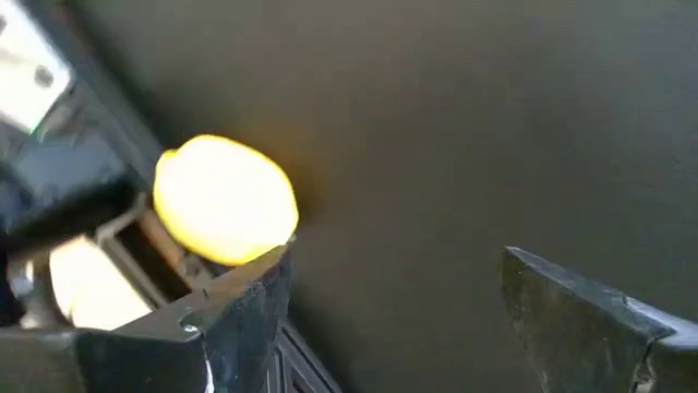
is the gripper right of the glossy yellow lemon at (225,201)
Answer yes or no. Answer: Yes
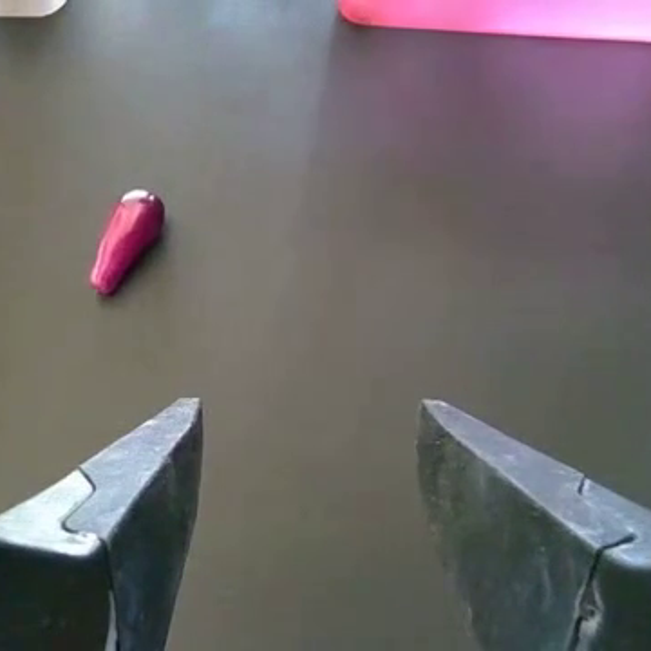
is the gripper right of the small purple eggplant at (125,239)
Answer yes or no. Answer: Yes
